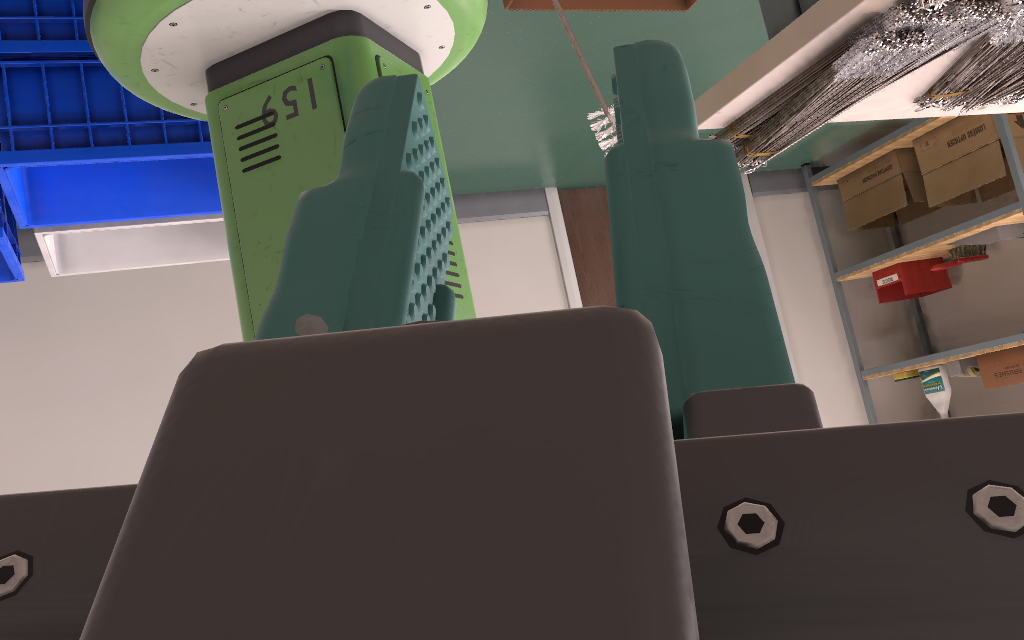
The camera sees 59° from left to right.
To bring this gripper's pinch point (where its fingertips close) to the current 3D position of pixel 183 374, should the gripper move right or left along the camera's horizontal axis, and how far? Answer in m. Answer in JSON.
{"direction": "left", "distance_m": 0.024}

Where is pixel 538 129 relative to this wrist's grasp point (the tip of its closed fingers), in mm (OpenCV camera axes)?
(76, -531, 2545)

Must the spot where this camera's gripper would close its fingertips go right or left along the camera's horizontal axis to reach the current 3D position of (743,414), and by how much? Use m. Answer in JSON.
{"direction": "right", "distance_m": 0.019}

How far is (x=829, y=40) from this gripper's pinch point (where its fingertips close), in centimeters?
50.0

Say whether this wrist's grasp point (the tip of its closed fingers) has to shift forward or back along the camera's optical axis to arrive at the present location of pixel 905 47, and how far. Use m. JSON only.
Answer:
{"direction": "forward", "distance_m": 0.407}

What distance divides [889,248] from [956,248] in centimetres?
53.4

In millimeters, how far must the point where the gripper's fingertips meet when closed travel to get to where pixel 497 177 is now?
2948

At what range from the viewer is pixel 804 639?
0.202ft

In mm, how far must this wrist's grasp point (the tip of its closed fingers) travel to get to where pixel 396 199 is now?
40

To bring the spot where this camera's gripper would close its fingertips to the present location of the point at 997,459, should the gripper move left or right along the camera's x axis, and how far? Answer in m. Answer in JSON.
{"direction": "right", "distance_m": 0.034}

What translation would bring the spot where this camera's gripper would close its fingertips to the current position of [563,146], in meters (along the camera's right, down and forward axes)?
(0.161, -0.518, 2.740)

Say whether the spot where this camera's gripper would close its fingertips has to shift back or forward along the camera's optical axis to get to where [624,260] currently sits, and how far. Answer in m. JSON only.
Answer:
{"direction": "back", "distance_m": 0.047}

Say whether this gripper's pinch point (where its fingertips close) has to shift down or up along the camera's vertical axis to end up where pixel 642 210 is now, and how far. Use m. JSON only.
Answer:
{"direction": "down", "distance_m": 0.018}

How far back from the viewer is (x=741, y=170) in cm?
360.5

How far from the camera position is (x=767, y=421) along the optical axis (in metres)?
0.085

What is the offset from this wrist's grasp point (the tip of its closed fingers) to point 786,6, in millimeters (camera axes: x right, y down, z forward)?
(190, -188, 486)

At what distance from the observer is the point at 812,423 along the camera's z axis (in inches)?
3.31

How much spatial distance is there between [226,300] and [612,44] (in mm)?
1412

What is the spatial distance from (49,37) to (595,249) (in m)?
2.171

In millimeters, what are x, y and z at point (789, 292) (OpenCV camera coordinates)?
(1098, -109, 3612)
